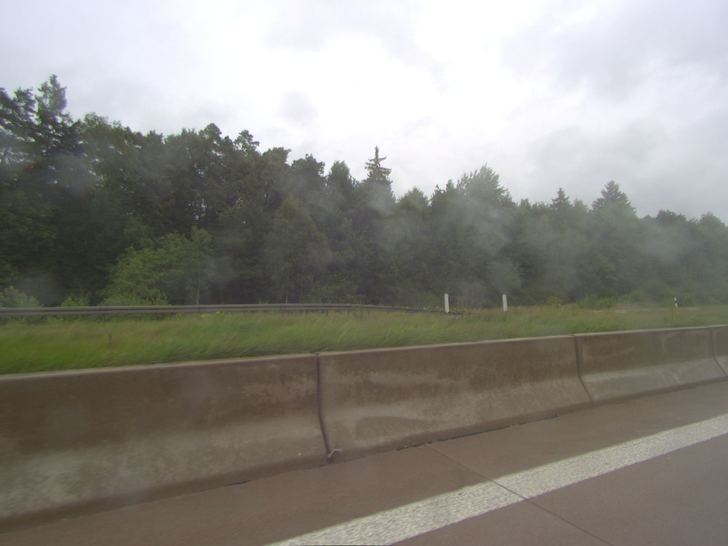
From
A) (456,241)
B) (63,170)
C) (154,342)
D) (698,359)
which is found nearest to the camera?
(154,342)

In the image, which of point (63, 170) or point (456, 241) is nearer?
point (63, 170)

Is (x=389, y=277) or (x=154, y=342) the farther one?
(x=389, y=277)

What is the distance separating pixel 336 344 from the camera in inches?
160

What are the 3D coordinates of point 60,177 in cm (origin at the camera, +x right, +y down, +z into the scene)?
(-2998, -908, 4330)

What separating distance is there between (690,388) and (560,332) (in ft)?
8.21

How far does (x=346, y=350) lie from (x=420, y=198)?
208 ft

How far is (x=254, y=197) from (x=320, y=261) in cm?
1081

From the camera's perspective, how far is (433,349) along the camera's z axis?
177 inches

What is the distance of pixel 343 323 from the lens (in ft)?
15.4

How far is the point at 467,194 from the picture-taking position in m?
62.1

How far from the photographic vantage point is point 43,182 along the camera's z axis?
1663 inches

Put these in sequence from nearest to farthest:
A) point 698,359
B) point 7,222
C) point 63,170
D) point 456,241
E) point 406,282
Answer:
point 698,359 → point 7,222 → point 63,170 → point 406,282 → point 456,241

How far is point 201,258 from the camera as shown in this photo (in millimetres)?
43140

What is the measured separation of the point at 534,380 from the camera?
5.15 m

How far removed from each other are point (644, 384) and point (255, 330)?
519cm

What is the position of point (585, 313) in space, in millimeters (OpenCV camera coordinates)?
(3813, 673, 7830)

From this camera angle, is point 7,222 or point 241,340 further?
point 7,222

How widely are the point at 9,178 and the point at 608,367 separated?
5107cm

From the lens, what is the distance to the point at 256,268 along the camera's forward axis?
47.5m

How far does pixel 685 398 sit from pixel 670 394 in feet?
0.92

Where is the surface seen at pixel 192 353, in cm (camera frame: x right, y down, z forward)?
(-134, 60, 344)

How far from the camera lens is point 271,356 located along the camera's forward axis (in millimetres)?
3684
